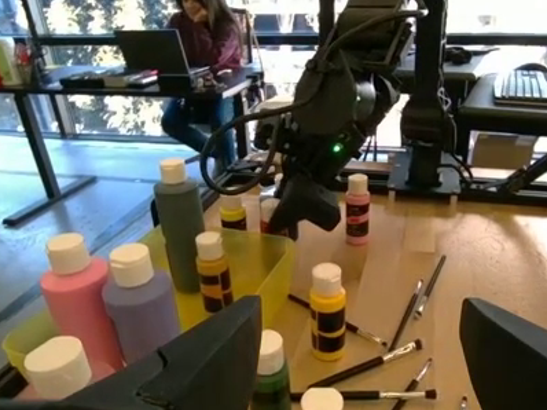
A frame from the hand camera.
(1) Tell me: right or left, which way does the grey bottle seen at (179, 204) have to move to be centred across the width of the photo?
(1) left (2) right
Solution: 2
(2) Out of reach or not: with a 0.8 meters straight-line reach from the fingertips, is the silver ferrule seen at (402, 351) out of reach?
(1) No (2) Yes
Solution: 1
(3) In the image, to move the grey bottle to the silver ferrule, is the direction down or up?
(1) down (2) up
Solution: 1
